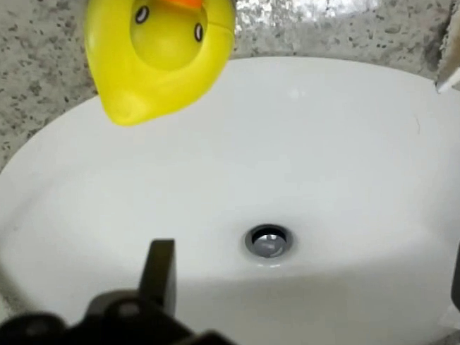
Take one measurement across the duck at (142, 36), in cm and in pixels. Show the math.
Actual span ≈ 7.4 cm
Edge pixels: (86, 55), (233, 6)
Span in pixels = √((233 - 86)² + (55 - 6)²) = 155 px
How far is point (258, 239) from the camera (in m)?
0.403
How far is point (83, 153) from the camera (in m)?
0.339
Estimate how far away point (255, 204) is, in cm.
38.3
